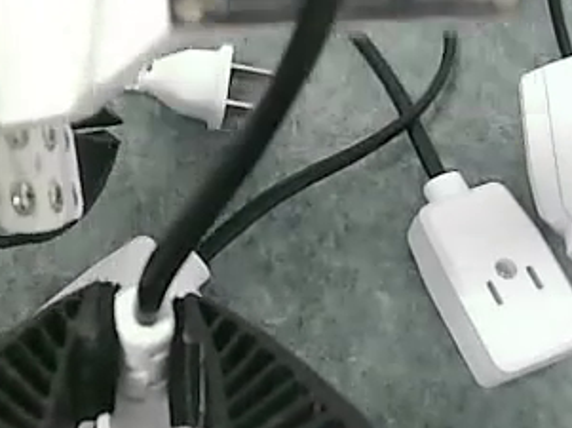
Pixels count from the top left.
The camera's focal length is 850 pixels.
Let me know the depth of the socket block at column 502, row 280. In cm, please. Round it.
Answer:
23 cm.
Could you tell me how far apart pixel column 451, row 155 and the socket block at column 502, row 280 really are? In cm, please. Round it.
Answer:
5 cm.
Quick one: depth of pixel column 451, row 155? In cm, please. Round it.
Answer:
27 cm.
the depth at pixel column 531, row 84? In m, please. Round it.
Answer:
0.26 m.
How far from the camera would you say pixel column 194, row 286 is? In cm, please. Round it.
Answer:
23 cm.
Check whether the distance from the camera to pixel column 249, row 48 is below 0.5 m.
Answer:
Yes.
